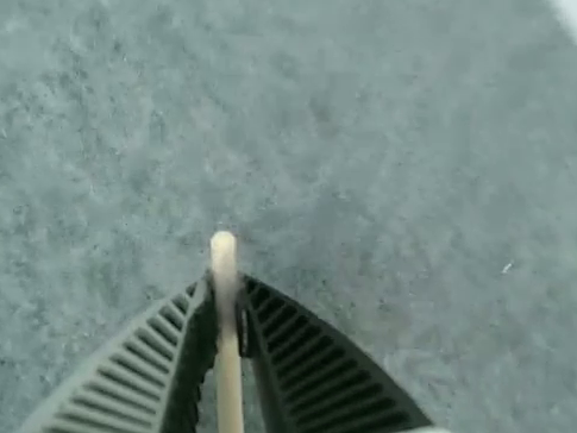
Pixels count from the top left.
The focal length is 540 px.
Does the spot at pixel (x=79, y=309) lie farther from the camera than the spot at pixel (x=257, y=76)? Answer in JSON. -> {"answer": false}
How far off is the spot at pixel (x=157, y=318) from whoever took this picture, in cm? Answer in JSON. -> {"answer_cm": 10.9}
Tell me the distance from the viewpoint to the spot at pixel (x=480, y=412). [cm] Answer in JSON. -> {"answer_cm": 21.8}
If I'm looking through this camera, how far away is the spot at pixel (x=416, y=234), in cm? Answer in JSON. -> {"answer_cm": 22.4}
